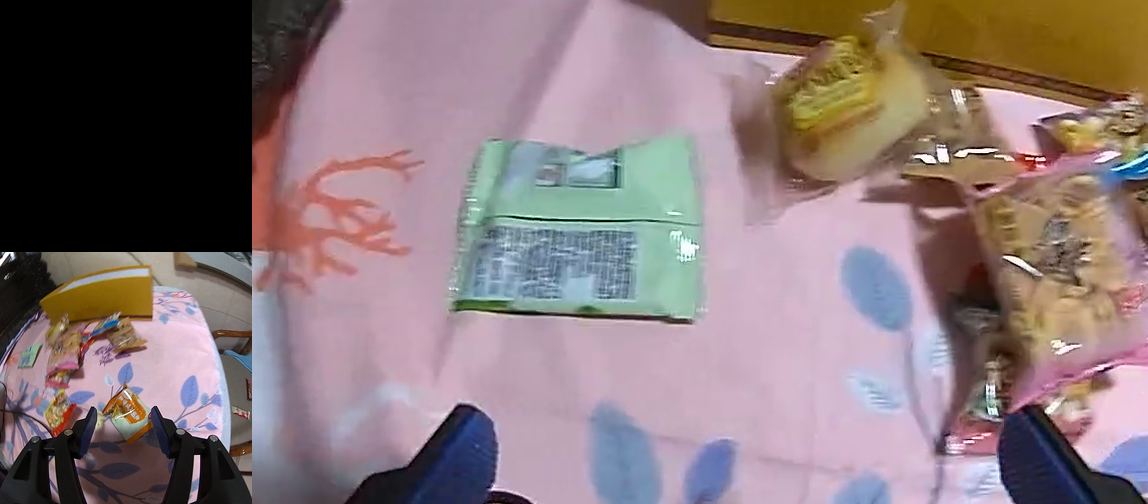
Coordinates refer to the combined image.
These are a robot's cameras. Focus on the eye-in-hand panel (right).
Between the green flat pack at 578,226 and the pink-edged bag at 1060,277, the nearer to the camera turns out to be the pink-edged bag.
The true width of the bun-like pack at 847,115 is 78mm.
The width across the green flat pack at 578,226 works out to 70mm.
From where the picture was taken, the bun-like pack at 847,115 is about 261mm away.
